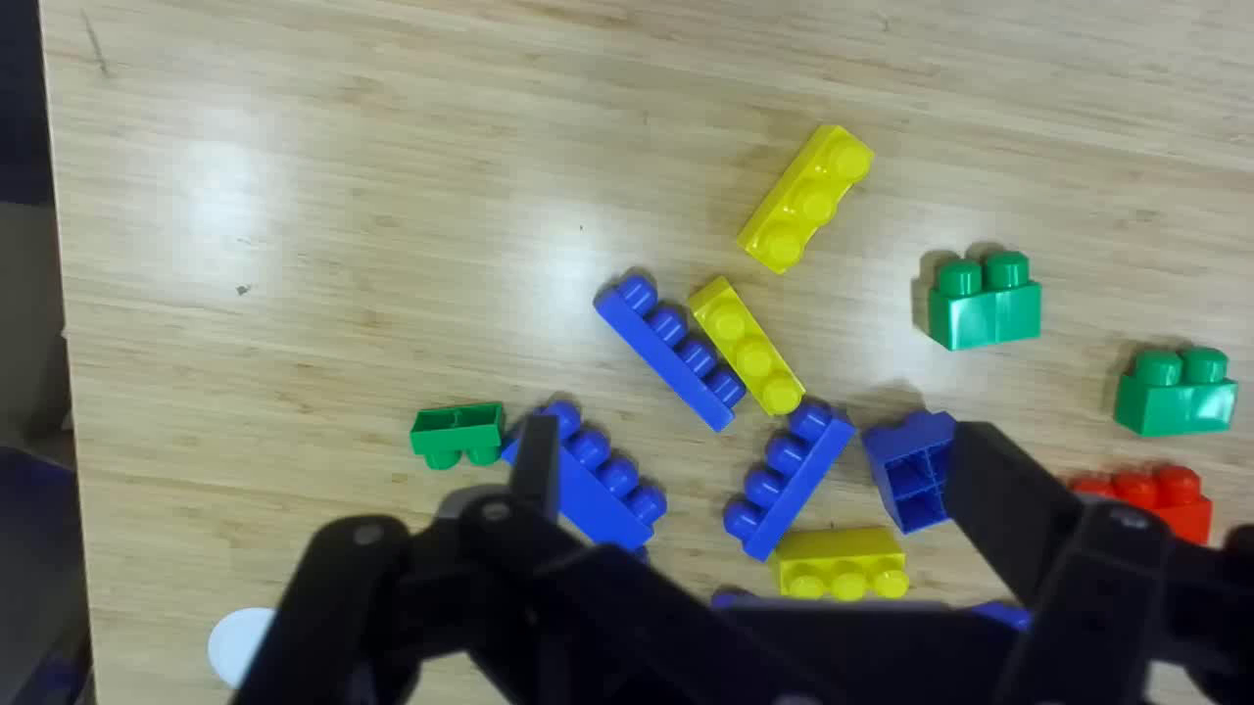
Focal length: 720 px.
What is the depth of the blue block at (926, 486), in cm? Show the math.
Physical size ~ 7.8 cm
Endpoints: (903, 419), (939, 523)
Apparent size = sqrt((939 - 903)**2 + (523 - 419)**2) = 110 px
Depth = focal length * physical size / apparent size = 720 * 7.8 / 110 = 51.1 cm
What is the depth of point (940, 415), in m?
0.527
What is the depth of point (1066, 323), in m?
0.530
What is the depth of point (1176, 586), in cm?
11.1
